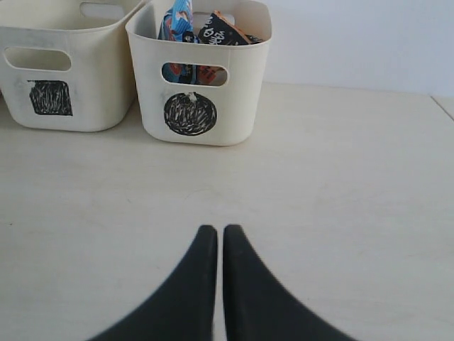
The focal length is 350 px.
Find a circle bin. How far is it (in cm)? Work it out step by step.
Pixel: (229, 104)
Opposite edges: (135, 72), (263, 72)
Size in the image = 263 - 135 = 128 px
Physical size: about 15.7 cm
Depth = focal length * physical size / size in the image = 350 * 15.7 / 128 = 42.9 cm
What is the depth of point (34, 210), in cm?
36.5
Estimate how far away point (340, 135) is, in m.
0.522
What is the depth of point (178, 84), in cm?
41.6
